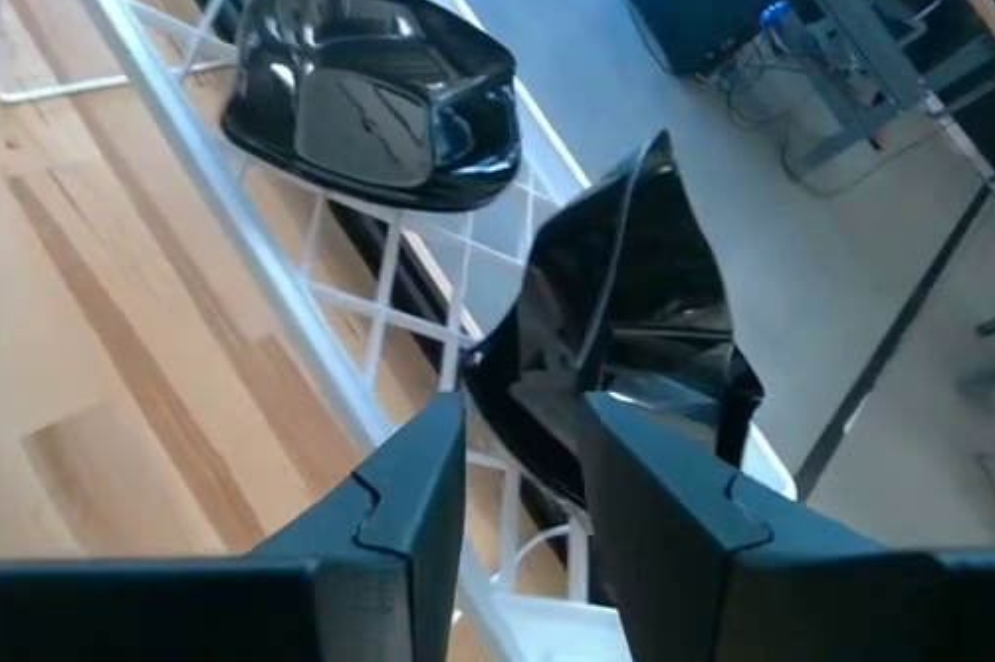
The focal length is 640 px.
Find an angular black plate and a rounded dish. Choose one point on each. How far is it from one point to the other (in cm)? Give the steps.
Angular black plate: at (619, 316), depth ≈ 16.4 cm
Rounded dish: at (369, 96), depth ≈ 18.6 cm
Difference across the image ≈ 9.3 cm
Depth difference = 18.6 - 16.4 = 2.2 cm
Distance = sqrt(difference across the image^2 + depth difference^2) = sqrt(9.3^2 + 2.2^2) = 9.6 cm
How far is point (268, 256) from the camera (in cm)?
16.7
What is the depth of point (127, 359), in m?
0.284
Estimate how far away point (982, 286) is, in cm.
377.0
